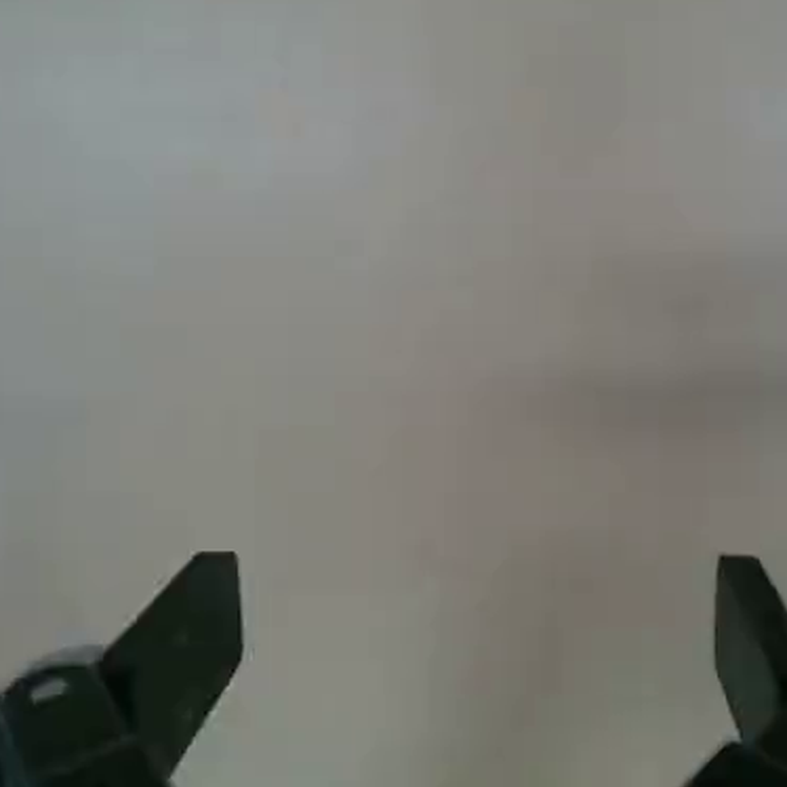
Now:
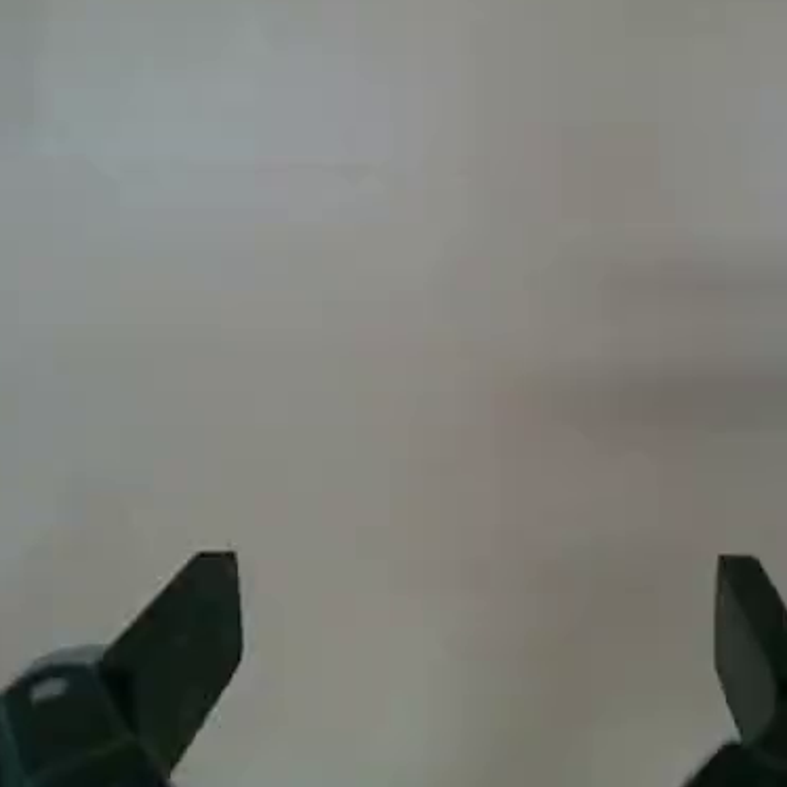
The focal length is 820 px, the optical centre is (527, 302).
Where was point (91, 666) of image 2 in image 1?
on the gripper
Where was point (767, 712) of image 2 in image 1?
on the gripper
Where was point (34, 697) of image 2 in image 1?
on the gripper
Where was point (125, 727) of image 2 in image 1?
on the gripper
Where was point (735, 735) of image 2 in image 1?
on the gripper
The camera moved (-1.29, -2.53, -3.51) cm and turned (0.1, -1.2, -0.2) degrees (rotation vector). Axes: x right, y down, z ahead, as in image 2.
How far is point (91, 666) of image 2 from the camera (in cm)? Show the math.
In image 1: it moves with the camera, so can't triangulate
Depth ~ 10.6 cm
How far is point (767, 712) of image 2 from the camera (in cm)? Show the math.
In image 1: it moves with the camera, so can't triangulate
Depth ~ 10.8 cm
